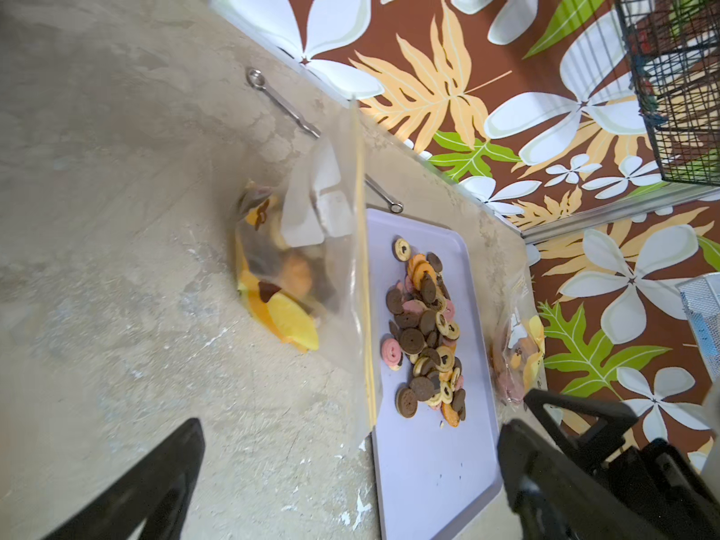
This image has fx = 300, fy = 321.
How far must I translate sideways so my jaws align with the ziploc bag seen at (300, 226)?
Left: 32 mm.

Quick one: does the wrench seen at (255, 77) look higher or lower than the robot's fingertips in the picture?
Higher.

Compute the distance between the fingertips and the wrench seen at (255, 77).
About 348 mm.

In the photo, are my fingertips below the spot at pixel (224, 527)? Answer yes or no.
No.

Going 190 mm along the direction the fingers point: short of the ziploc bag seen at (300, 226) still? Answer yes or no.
No.

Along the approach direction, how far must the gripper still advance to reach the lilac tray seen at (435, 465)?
About 173 mm.

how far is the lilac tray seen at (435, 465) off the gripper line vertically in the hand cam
Down: 296 mm.

